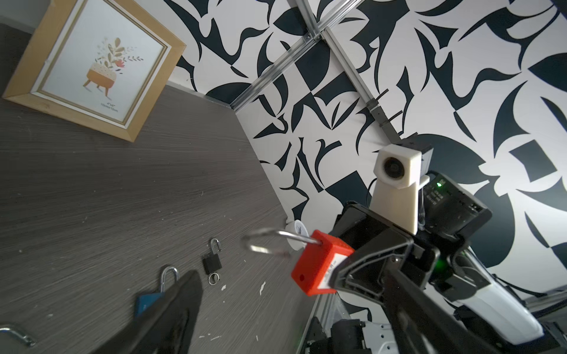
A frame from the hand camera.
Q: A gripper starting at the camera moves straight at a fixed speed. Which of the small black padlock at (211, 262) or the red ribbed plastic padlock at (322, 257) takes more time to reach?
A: The small black padlock.
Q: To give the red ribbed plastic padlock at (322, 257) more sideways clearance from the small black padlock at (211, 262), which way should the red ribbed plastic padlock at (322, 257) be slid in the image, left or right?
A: Right.
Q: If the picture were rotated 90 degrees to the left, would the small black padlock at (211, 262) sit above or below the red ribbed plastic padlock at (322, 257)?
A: Below.
